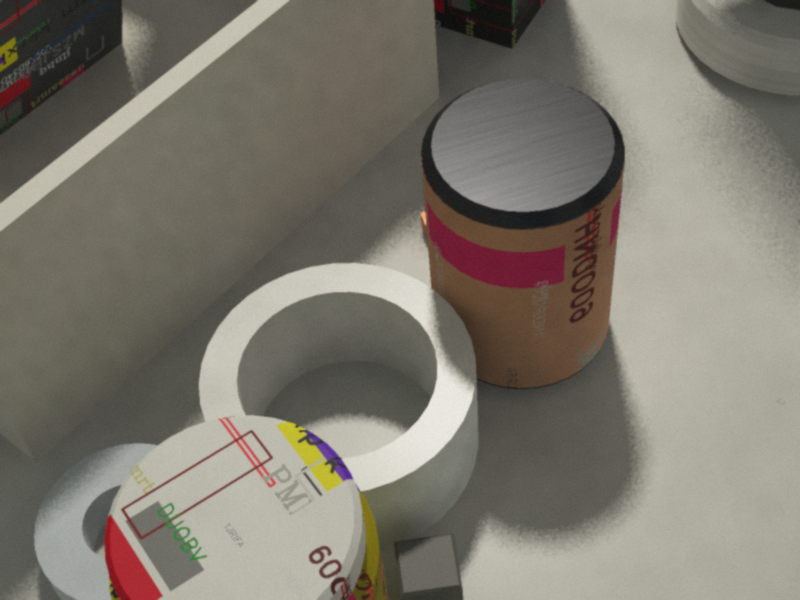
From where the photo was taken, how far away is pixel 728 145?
631 mm

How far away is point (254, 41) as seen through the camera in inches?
20.73

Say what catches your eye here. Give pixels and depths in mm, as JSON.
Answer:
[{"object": "cube", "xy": [429, 568], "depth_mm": 488}]

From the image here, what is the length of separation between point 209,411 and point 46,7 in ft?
0.737

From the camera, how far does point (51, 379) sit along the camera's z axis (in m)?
0.532

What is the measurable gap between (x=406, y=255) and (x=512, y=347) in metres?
0.093

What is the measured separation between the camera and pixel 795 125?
0.636 meters

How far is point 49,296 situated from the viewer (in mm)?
506

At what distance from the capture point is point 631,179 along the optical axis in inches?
24.51

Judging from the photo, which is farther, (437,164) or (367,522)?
(437,164)

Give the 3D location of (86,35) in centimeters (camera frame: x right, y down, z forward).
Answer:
(-15.3, -12.9, 66.2)

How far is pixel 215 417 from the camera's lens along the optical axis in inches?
19.75

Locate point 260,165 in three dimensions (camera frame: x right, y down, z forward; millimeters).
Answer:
(-59, -57, 572)

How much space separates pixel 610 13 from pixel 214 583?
1.416ft

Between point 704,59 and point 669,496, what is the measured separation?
239 mm

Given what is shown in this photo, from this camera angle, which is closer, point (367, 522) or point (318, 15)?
point (367, 522)

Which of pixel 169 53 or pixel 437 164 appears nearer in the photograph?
pixel 437 164

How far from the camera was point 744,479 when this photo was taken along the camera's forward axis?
526 mm
